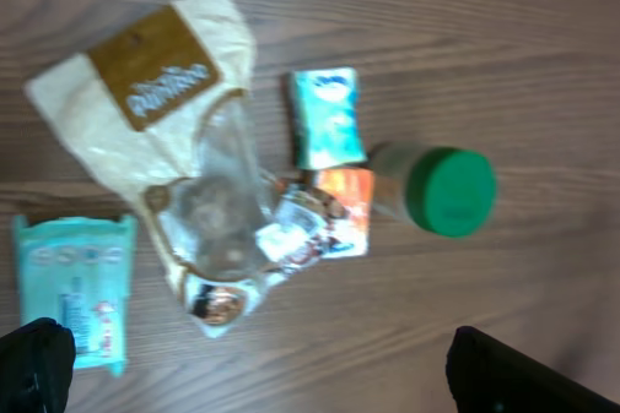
**Question:** Is it false or true that the jar lies on the side of the teal wipes pack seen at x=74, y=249 opposite the left?
**Answer:** true

**Question:** Counting sideways only, which of the jar or the teal wipes pack sits farther from the right side of the frame?
**Answer:** the teal wipes pack

